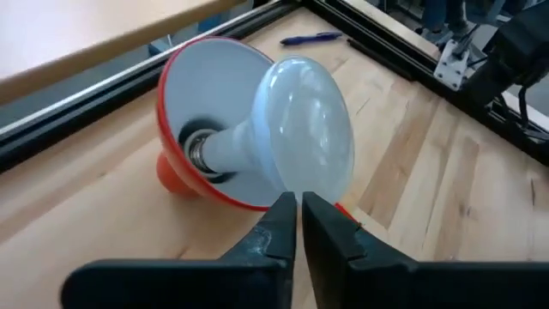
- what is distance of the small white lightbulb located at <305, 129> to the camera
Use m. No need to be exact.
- 0.15m
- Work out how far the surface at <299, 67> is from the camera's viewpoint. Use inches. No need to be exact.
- 6in
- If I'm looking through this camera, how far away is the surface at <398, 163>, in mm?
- 379mm
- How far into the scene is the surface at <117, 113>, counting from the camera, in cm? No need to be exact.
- 30cm
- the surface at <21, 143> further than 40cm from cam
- no
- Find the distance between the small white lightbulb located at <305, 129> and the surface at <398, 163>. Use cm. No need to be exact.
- 28cm
